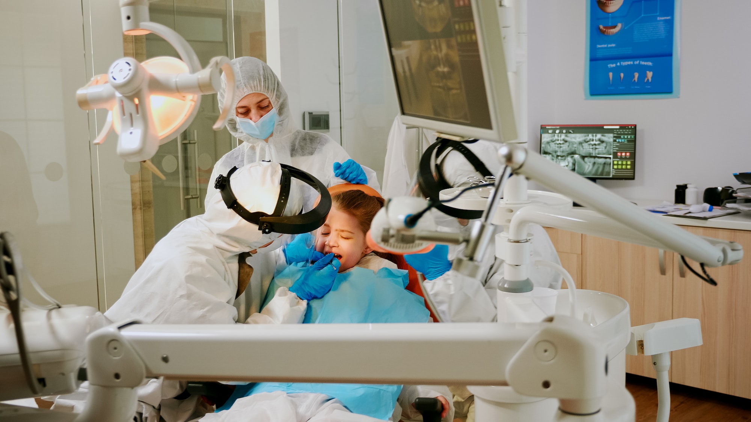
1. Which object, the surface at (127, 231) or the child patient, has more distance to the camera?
The surface at (127, 231)
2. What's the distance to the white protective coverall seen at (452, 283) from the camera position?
2.24 metres
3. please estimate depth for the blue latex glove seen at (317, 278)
2.25 metres
